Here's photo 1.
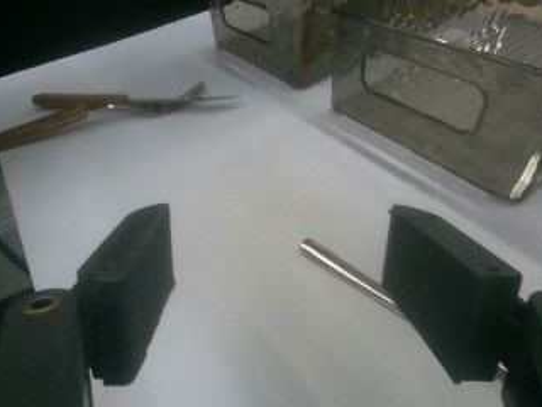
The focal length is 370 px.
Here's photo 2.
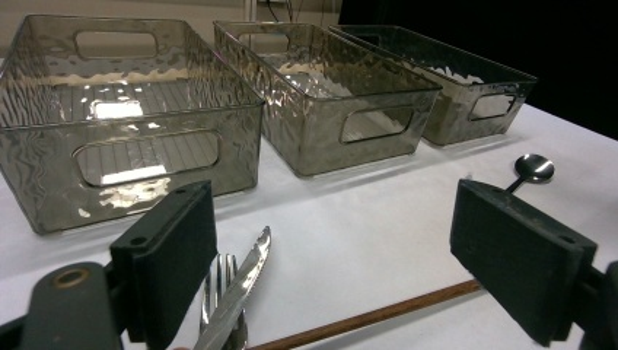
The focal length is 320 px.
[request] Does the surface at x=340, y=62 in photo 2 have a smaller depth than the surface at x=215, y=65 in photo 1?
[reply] No.
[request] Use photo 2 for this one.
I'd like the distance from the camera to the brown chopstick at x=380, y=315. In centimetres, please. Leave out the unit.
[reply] 17.6
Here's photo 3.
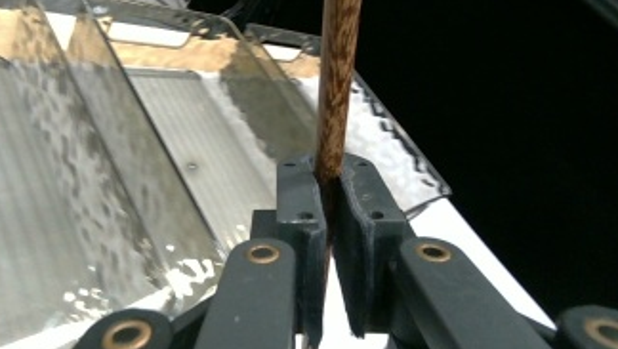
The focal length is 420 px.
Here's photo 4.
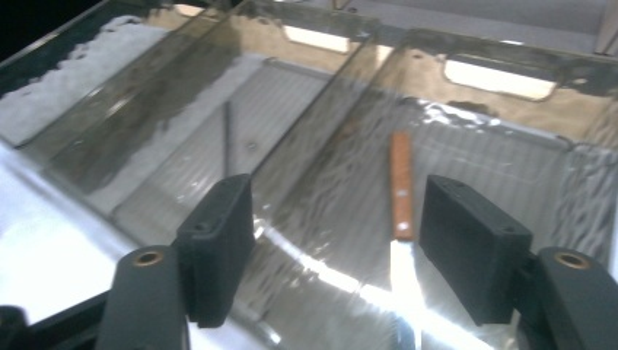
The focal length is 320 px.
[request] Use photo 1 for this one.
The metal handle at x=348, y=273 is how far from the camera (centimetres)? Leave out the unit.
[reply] 19.3
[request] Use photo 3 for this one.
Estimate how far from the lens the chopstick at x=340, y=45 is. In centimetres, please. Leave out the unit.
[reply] 8.0
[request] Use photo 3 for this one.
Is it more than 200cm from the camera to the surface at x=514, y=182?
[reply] No.
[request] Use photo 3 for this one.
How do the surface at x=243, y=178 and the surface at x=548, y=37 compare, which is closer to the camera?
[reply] surface at x=243, y=178
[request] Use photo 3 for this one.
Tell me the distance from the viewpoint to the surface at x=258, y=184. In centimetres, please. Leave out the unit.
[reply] 40.8
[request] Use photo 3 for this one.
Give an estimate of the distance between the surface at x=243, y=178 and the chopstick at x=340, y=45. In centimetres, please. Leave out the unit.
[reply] 32.9
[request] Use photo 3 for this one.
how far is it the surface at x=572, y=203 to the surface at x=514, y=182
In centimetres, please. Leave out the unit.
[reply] 14.6
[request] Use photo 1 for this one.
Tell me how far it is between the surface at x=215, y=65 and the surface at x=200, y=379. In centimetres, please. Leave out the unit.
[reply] 31.3
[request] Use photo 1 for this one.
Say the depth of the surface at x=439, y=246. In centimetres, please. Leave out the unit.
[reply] 8.1
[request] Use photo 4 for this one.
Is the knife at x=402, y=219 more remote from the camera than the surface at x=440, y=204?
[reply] Yes.
